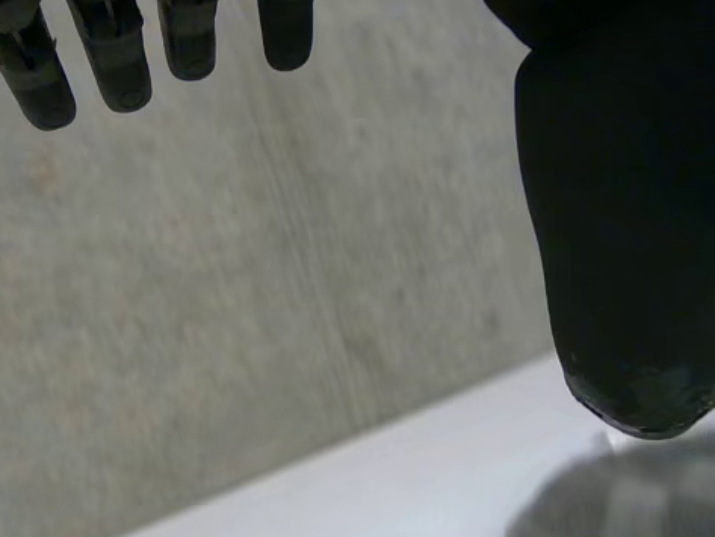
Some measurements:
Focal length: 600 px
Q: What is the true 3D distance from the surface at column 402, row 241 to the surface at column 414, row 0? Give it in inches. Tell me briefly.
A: Somewhere around 11.6 inches.
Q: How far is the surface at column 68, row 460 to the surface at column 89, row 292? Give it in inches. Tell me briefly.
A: Roughly 7.3 inches in a straight line.
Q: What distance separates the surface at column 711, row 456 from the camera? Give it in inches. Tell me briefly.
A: 18.5 inches or so.
